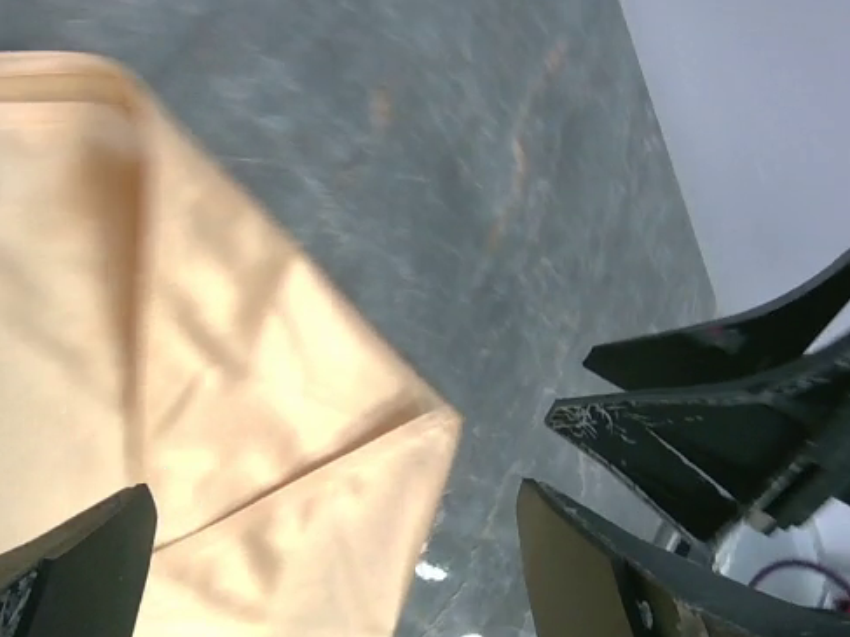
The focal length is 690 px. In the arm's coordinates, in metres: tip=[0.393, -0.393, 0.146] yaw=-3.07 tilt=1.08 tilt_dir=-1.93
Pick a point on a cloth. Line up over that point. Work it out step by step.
Cloth: pixel (39, 313)
Spot straight below the gripper: (119, 481)
Offset right in the picture: about -0.030 m
Offset up in the picture: about 0.059 m
Picture right, in the arm's axes = (cos(yaw), sin(yaw)) = (cos(-3.07), sin(-3.07)) = (-0.997, -0.072)
Picture up, in the arm's axes = (-sin(yaw), cos(yaw)) = (0.072, -0.997)
Move = offset right * picture right + offset up * picture up = -0.030 * (-0.997, -0.072) + 0.059 * (0.072, -0.997) = (0.034, -0.057) m
New position = tip + move = (0.393, -0.393) + (0.034, -0.057) = (0.427, -0.450) m
Length of the move = sqrt(0.034^2 + (-0.057)^2) = 0.066 m
Lined up before the move (within 0.02 m)? 0.066 >= 0.02, so no
